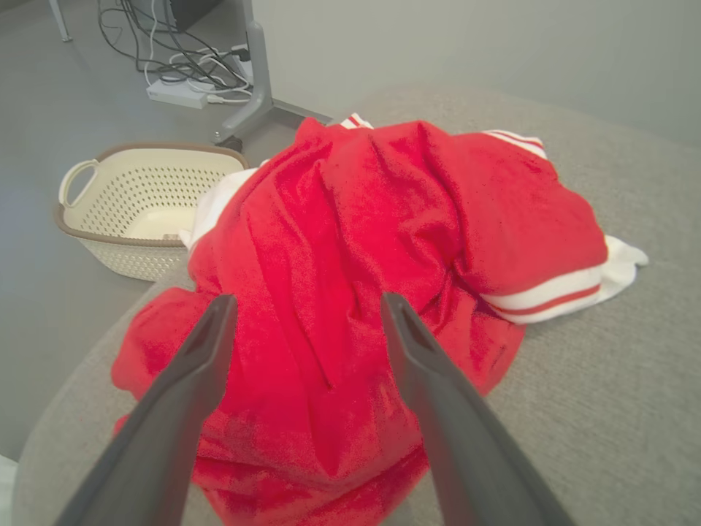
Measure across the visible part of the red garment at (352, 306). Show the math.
Physical size ≈ 22.3 cm
Endpoints: (201, 486), (496, 137)
Size in the image = √((496 − 201)² + (486 − 137)²) = 457 px
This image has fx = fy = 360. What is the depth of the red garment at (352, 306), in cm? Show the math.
Depth = focal length × physical size ÷ size in the image = 360 × 22.3 ÷ 457 = 17.6 cm
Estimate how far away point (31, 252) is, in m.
0.697
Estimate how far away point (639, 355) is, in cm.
16.5
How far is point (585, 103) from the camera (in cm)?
52.8
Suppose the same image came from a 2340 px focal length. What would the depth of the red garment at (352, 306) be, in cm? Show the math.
Depth = focal length × physical size ÷ size in the image = 2340 × 22.3 ÷ 457 = 114.2 cm
